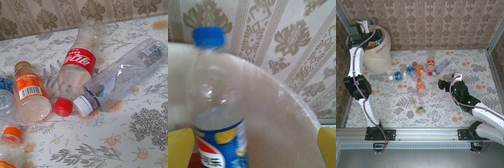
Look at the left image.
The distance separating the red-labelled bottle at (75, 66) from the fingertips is twenty-six centimetres.
